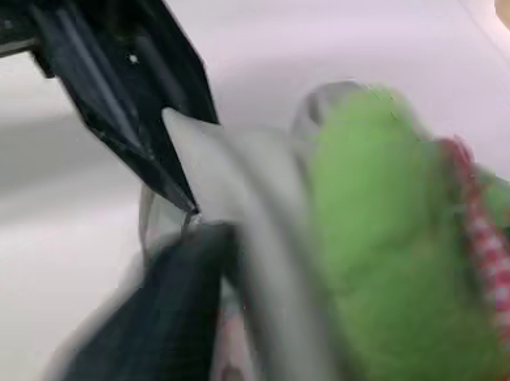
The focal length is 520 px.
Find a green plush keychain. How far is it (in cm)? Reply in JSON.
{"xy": [416, 325], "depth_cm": 8.2}
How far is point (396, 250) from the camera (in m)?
0.084
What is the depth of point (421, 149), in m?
0.098
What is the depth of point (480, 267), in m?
0.092
